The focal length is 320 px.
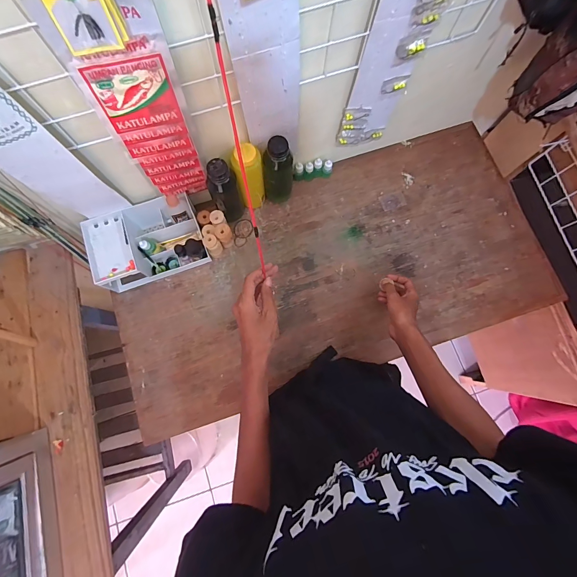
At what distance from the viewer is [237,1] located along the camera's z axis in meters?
0.352

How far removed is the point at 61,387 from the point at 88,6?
2.015 feet

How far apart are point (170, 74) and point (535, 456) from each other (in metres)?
0.587

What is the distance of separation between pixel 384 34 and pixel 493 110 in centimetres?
50.6

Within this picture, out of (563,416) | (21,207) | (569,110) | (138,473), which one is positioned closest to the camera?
(21,207)

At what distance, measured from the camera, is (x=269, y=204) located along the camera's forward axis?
0.780 metres

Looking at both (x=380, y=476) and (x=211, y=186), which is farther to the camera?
(x=211, y=186)

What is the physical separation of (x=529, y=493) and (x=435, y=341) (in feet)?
1.574

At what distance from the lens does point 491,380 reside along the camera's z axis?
121.1 cm

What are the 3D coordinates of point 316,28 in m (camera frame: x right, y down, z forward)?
(0.039, -0.367, 0.444)

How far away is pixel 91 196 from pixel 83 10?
1.150 feet

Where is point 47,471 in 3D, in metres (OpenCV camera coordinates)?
(-0.437, 0.331, 0.571)

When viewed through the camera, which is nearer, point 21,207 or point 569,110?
point 21,207

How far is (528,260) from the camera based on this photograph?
2.498ft

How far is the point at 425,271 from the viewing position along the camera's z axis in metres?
0.757

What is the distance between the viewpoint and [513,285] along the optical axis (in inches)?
29.48

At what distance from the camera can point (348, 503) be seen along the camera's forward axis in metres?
0.264

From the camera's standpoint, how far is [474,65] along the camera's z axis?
63.4cm

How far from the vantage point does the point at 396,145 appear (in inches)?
32.01

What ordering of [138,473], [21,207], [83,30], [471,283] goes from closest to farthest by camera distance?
[83,30]
[21,207]
[471,283]
[138,473]

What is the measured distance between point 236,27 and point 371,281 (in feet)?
1.787

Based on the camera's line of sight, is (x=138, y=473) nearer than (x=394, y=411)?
No

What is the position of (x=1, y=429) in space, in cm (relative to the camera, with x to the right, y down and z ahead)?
(-55.4, 27.1, 60.3)
